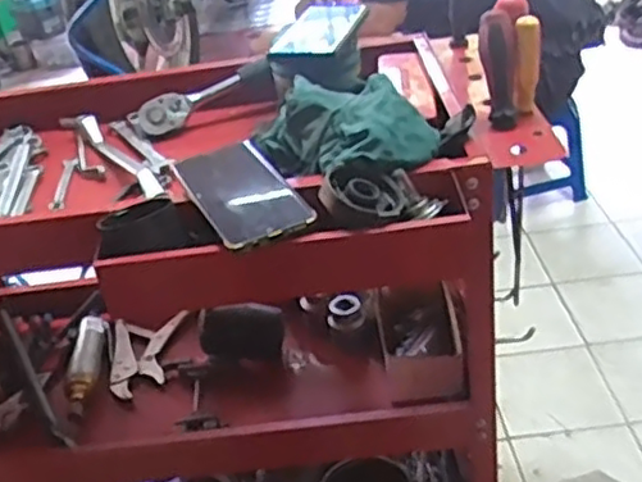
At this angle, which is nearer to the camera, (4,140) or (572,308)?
(4,140)

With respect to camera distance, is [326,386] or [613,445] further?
[613,445]

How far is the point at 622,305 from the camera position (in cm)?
148.6

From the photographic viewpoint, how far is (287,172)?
72.2cm

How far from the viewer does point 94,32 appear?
145.3cm

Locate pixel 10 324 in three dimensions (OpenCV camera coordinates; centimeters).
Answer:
(-43.3, 11.7, 108.2)

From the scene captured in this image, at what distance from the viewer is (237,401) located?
0.965 metres

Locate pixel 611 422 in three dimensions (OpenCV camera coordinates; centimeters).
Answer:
(46.8, 29.2, 127.3)

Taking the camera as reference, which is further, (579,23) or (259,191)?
(579,23)

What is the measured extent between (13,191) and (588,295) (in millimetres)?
1123

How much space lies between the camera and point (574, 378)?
135.1 cm

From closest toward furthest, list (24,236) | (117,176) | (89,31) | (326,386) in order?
(117,176) → (326,386) → (24,236) → (89,31)

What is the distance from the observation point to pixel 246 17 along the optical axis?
2.133 meters

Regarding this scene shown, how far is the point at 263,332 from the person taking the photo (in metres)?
0.973

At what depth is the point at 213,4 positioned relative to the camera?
2.240 m

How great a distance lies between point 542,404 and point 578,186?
0.604 meters

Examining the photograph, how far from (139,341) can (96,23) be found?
69.7cm

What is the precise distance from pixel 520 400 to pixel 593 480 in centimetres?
17.9

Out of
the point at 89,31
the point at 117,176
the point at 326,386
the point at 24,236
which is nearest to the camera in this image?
the point at 117,176

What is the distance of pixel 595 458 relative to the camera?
4.006 ft

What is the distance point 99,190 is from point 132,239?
0.197m

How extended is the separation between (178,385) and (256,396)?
4.01 inches

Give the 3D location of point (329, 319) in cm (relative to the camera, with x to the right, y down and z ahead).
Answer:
(1.1, 9.9, 98.9)
